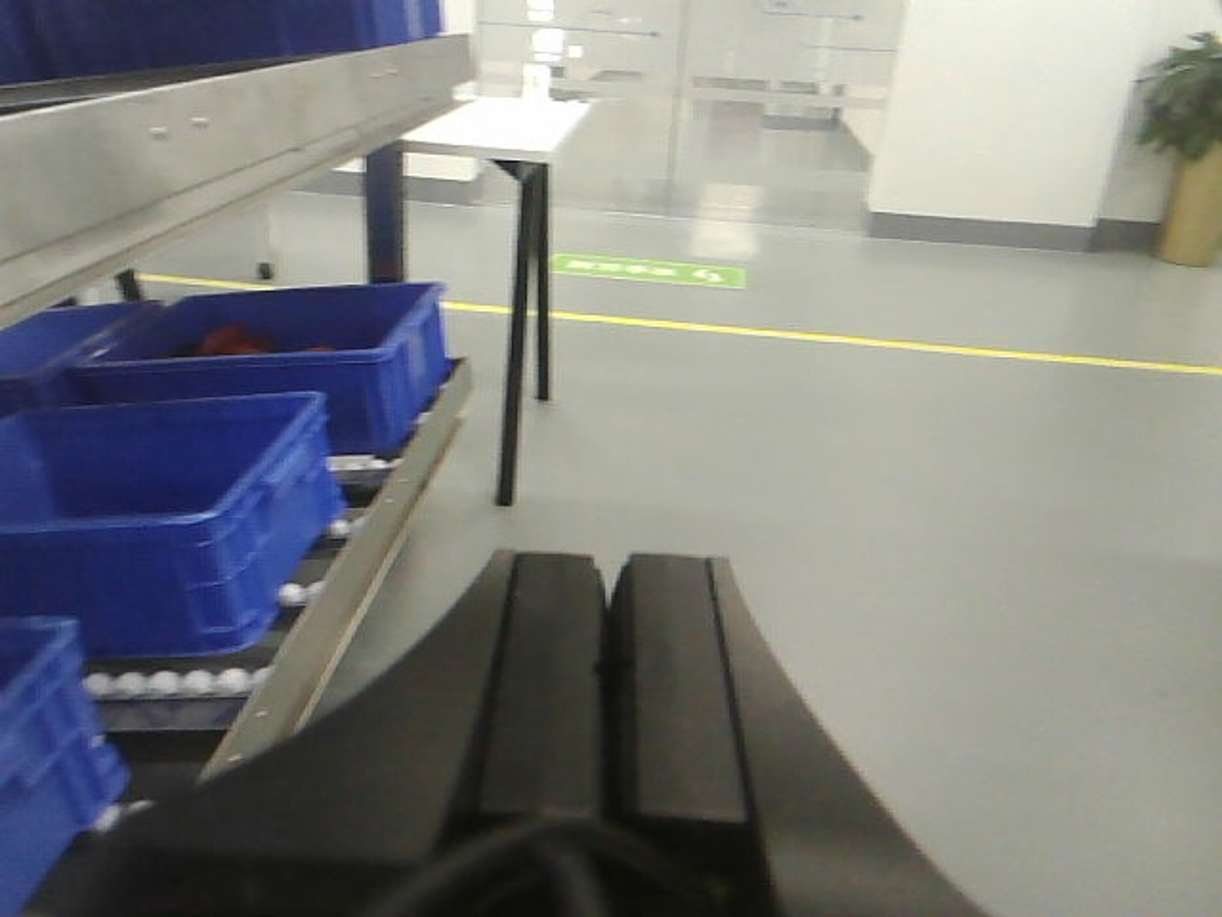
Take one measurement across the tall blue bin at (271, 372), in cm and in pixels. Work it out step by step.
Physical size ≈ 56.1 cm
Opposite edges: (77, 379), (447, 366)
Apparent size = √((447 - 77)² + (379 - 366)²) = 370 px
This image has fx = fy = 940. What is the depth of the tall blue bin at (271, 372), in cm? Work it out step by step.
Depth = focal length × physical size / apparent size = 940 × 56.1 / 370 = 142.5 cm
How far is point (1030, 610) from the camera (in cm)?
175.9
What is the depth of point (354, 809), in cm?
7.3
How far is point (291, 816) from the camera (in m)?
0.070
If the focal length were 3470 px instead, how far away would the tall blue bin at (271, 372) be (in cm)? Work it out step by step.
Depth = focal length × physical size / apparent size = 3470 × 56.1 / 370 = 526.1 cm
